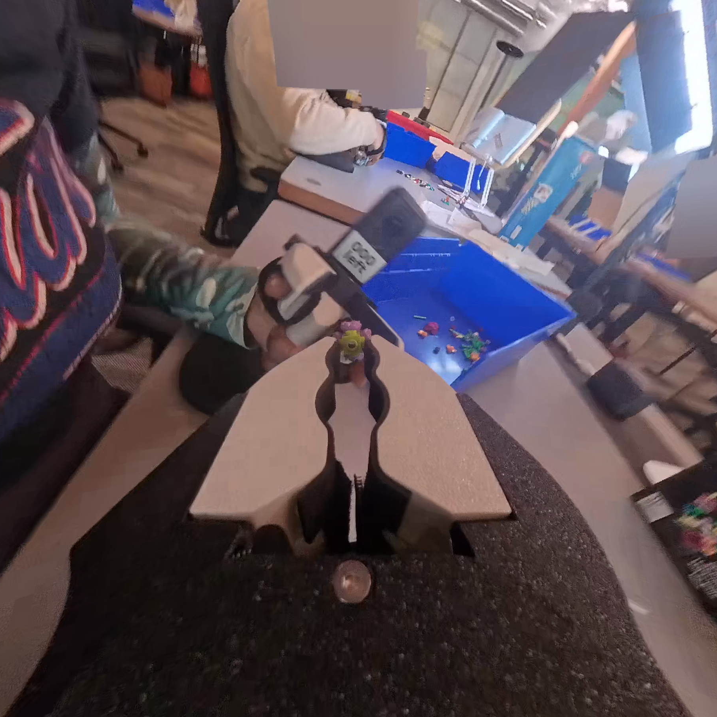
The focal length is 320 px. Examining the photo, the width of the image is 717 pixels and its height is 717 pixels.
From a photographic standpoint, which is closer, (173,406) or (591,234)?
(173,406)

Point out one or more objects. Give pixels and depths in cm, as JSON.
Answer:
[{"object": "dark box", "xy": [693, 544], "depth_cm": 30.8}, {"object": "small lego flower", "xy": [350, 341], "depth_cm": 13.8}, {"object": "green patterned sleeve", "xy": [183, 277], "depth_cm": 29.8}, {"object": "blue bin", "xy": [492, 293], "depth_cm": 53.4}]

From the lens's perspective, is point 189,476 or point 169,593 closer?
point 169,593

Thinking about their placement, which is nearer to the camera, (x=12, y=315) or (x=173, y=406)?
(x=12, y=315)

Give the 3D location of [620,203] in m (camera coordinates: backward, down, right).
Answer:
(-2.226, -1.068, 1.820)

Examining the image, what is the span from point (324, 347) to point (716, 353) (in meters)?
2.046

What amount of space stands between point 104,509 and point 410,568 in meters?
0.223

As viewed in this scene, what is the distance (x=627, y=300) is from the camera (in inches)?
78.24

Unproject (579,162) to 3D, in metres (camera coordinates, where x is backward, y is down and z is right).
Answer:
(-0.677, -0.412, 0.466)

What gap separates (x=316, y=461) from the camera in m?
0.074

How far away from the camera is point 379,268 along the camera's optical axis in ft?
0.938

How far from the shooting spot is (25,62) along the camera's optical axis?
0.163 metres

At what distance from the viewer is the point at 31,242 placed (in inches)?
6.62

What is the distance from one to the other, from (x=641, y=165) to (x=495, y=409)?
2.271 ft

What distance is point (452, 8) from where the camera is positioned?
15.872 ft

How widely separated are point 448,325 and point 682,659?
1.347ft

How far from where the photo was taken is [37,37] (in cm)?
16.7

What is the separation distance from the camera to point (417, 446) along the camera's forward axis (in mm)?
78
